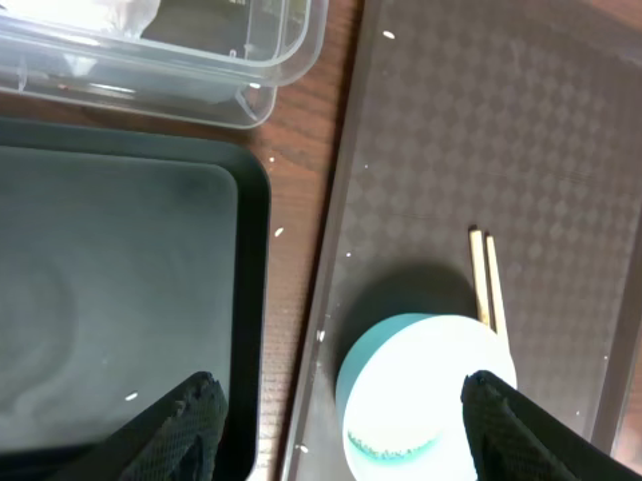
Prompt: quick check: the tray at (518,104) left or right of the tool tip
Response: It's right for the tray at (518,104).

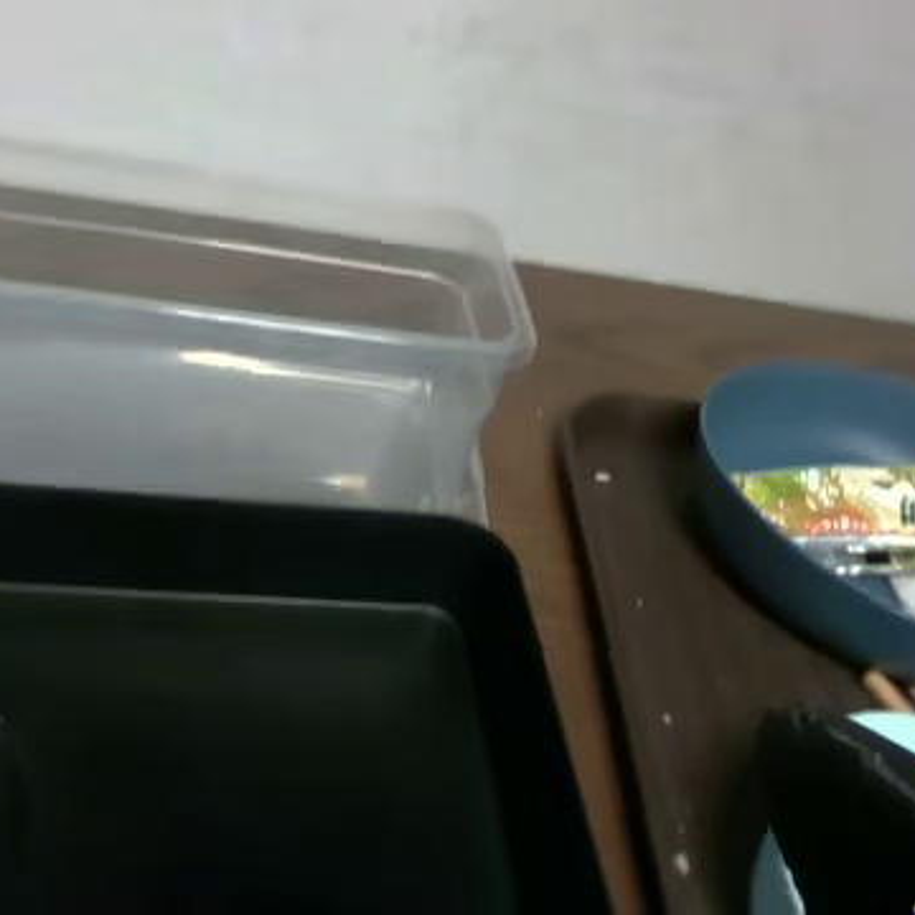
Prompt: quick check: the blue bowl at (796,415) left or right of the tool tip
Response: It's right for the blue bowl at (796,415).

